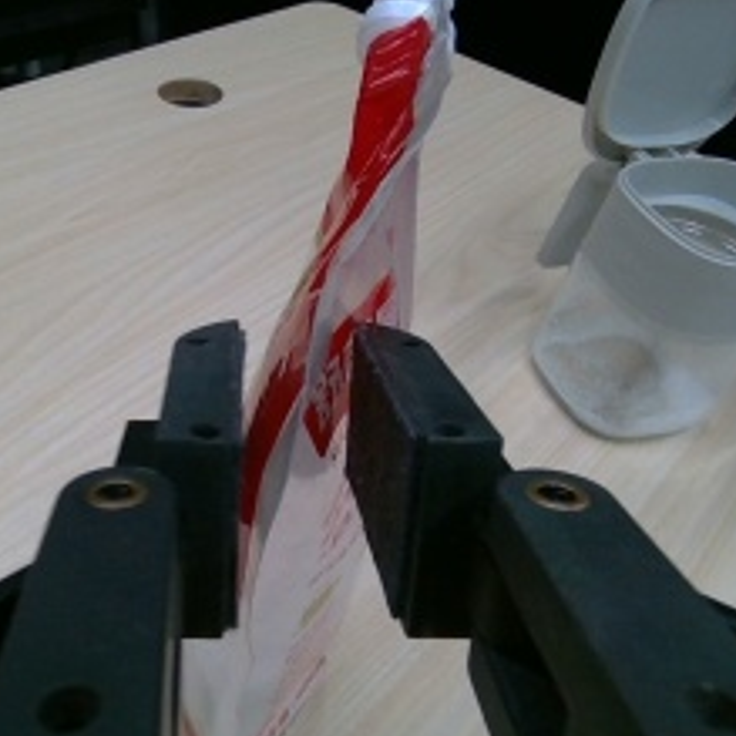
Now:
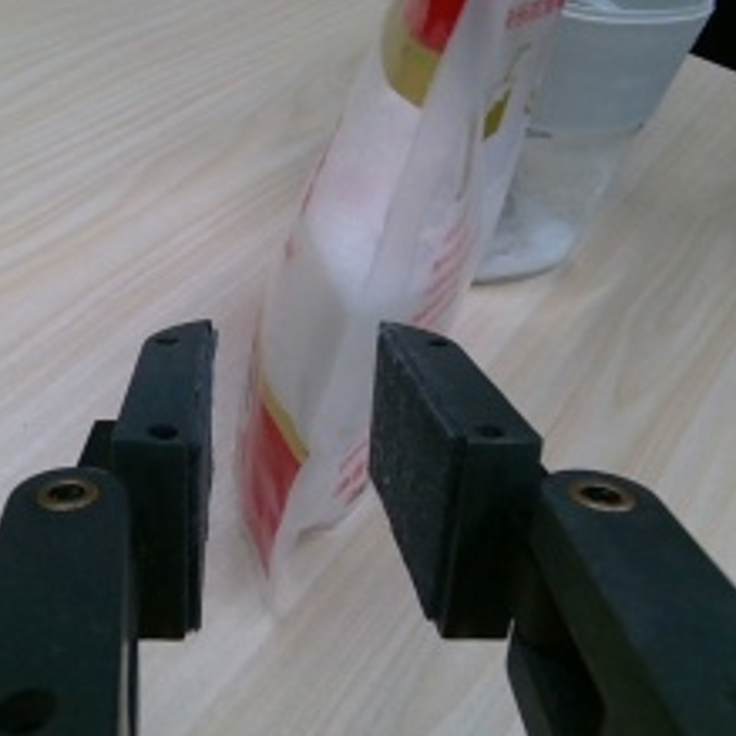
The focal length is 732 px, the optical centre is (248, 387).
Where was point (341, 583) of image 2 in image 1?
hidden
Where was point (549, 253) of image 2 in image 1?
[687, 414]
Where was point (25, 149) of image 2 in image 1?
[247, 307]
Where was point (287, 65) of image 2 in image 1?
[450, 225]
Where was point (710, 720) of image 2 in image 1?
on the gripper
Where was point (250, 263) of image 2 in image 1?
hidden
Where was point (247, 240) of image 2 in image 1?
hidden
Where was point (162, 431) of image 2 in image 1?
on the gripper
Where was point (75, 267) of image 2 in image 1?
hidden
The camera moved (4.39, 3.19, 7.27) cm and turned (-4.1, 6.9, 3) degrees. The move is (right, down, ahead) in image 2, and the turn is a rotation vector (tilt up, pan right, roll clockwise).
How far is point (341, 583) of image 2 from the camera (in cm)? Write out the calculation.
In image 1: hidden, so can't triangulate
Depth by eye ≈ 19.5 cm
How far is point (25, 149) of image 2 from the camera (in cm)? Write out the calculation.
In image 1: (247, 307)
Lens distortion: small
With the camera's turn undone = (247, 307) rotated by (4.1, -6.9, -3) degrees = (152, 255)
Shift in x = 152 - 25 = 127 px
Pixels from centre = 152 - 248 = -96 px
Depth = (focal length × move right - pixels from centre × move ahead) / shift = (732 × 4.39 - (-96) × 7.27) / 127 = (3213.48 - (-697.92)) / 127 = 3911.4 / 127 = 30.8 cm
